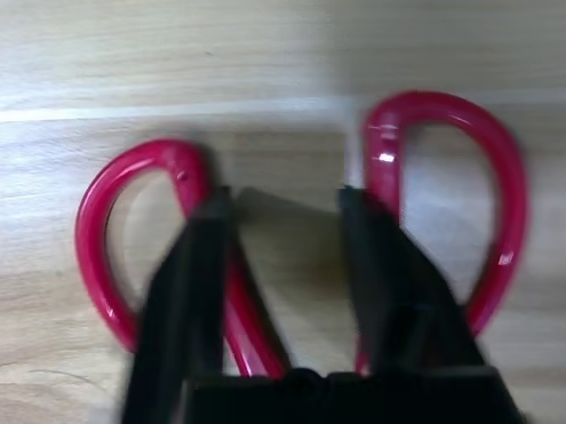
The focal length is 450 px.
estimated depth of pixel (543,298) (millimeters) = 141
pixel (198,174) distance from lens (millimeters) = 128
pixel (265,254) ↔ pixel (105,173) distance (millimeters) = 54
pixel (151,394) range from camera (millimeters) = 71
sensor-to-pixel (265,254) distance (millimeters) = 140
